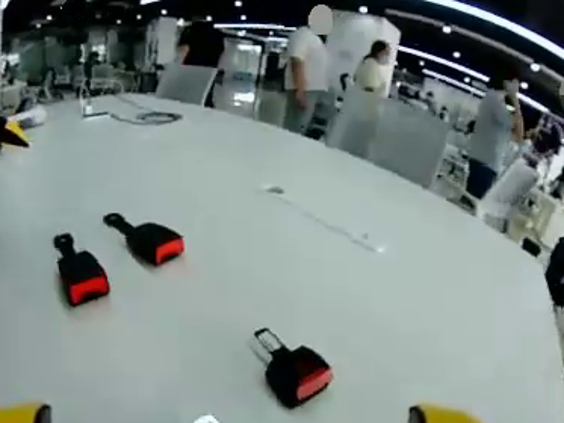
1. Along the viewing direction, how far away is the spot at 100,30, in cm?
525.4
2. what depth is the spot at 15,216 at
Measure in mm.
421
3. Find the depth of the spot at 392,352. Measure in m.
0.305
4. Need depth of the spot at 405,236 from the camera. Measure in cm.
56.4
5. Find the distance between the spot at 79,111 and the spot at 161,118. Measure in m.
0.651
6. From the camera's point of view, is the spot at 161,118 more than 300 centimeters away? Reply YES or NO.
NO
